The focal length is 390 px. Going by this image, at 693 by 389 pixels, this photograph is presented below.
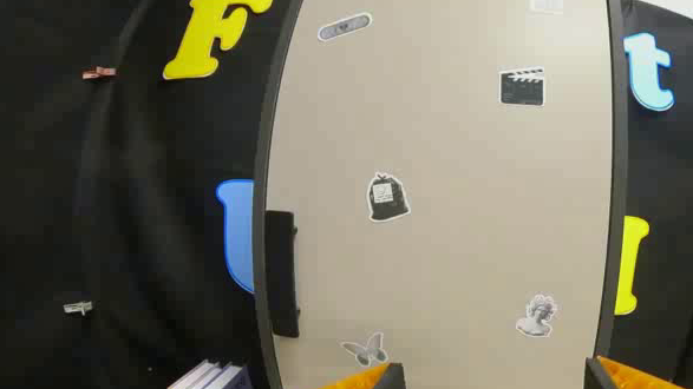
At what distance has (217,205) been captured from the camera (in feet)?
3.011

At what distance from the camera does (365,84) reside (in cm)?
39.3

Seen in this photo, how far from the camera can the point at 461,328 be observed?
359mm

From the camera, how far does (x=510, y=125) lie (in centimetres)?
34.4

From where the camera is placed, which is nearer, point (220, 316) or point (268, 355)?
point (268, 355)

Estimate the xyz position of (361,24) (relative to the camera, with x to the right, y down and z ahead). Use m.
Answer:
(0.002, -0.216, 0.399)

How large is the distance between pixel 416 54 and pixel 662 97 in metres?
0.843

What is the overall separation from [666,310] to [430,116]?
3.144 feet

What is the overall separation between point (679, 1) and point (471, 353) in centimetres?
132.8

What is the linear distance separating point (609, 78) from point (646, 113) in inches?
26.87

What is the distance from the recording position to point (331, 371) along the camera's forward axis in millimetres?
404

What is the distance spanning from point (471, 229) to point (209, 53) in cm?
92.6

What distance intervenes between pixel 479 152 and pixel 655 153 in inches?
30.32

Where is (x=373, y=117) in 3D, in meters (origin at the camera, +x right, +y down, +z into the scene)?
(0.025, -0.089, 0.389)

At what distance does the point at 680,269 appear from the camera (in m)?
0.729

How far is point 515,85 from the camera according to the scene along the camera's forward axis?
1.124 ft

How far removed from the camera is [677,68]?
2.391 feet

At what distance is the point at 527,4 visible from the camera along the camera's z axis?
1.115 ft

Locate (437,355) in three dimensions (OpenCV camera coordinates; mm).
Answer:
(83, 194, 367)

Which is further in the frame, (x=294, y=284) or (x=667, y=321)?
(x=667, y=321)

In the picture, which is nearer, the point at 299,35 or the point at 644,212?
the point at 299,35
